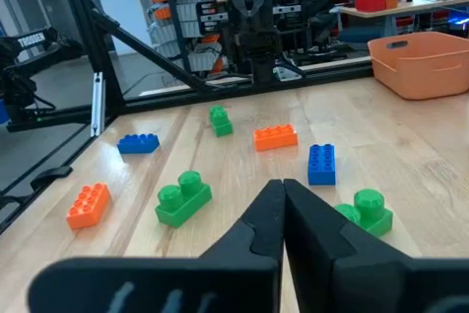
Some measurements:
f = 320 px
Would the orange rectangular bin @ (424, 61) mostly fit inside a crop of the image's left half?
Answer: No.
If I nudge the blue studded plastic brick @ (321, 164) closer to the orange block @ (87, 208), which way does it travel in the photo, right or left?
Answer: Left.
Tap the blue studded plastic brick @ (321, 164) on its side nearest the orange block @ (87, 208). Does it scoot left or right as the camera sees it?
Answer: Right.
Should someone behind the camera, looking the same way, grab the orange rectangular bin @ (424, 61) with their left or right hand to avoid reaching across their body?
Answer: Right.
